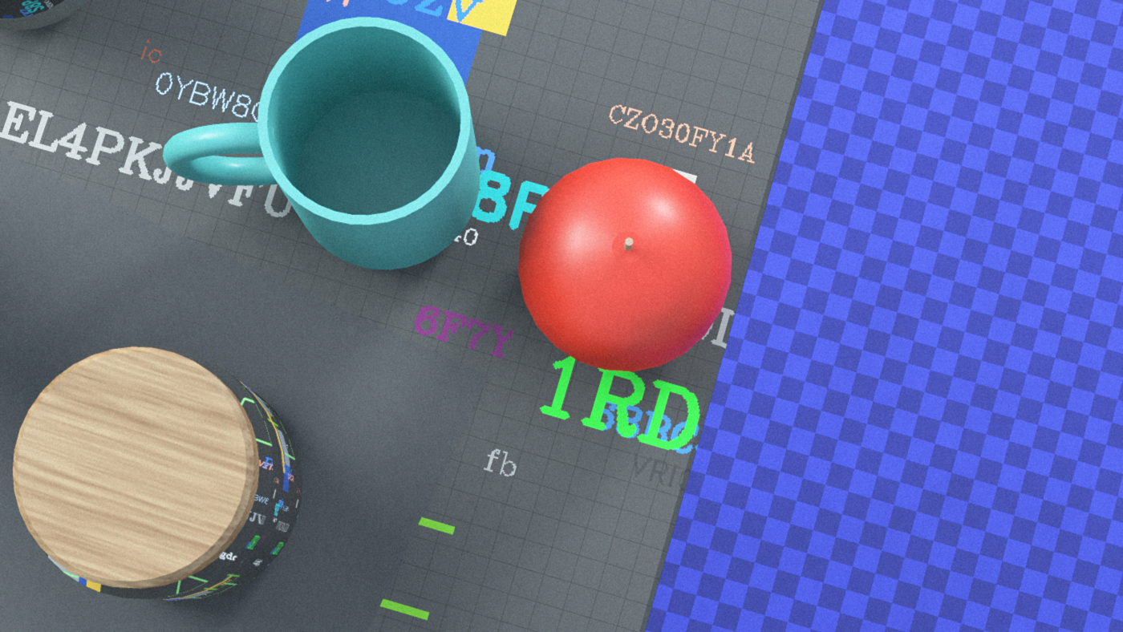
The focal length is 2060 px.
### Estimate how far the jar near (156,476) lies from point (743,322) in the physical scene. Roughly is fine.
Roughly 107 cm.

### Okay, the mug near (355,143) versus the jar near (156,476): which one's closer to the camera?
The jar.

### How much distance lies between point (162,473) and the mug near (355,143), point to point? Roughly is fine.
Roughly 17 cm.

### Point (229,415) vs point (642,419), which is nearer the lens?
Point (229,415).

